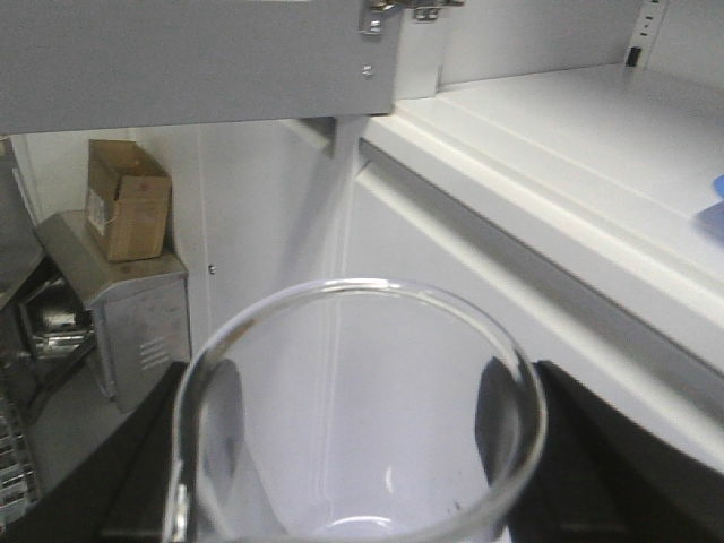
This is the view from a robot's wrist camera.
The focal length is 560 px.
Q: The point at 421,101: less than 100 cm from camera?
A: Yes
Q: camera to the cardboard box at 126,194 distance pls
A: About 119.5 cm from the camera.
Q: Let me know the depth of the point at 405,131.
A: The depth is 50.1 cm.
